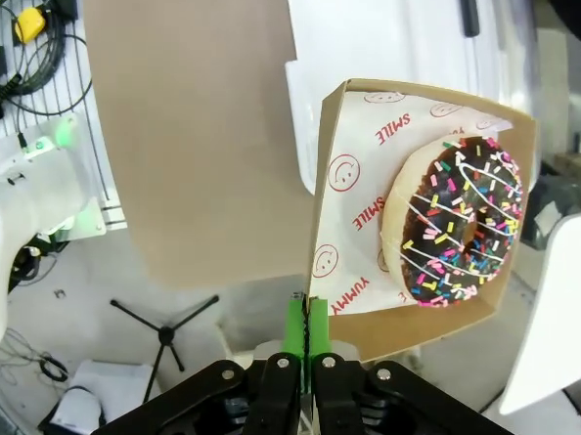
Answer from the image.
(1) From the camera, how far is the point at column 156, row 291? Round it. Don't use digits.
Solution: One hundred fifty centimetres
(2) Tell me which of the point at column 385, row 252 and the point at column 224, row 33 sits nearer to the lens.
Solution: The point at column 385, row 252
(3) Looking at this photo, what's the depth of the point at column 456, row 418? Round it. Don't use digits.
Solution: Eight centimetres
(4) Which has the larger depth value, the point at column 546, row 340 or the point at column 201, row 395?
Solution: The point at column 546, row 340
